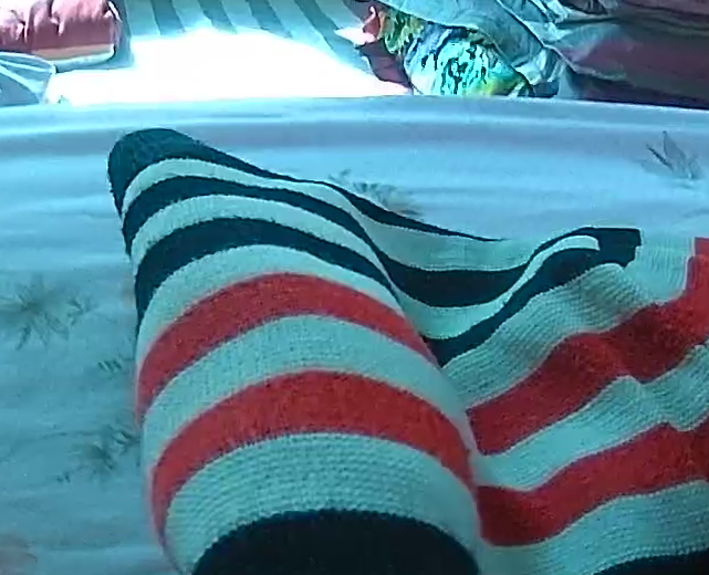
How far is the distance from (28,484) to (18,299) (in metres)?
0.11

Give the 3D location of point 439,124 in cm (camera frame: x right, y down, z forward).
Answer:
(5.6, -11.0, 54.4)

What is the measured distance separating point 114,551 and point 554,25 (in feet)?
3.28

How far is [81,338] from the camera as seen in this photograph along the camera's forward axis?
0.34 m

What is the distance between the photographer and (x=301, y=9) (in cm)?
165.5

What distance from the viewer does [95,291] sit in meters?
0.36

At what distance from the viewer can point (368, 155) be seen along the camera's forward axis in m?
0.50

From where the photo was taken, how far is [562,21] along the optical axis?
42.12 inches

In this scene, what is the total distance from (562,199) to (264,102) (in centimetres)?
20.6

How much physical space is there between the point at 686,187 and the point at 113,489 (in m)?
0.42

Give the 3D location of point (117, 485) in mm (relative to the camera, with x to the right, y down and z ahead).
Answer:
(-84, 69, 278)

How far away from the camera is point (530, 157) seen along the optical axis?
52.6 centimetres

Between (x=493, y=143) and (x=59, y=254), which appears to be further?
(x=493, y=143)

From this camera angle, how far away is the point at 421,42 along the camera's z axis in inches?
52.63

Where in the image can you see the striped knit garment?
[604,382]

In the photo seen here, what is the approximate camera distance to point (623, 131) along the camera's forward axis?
0.58 m
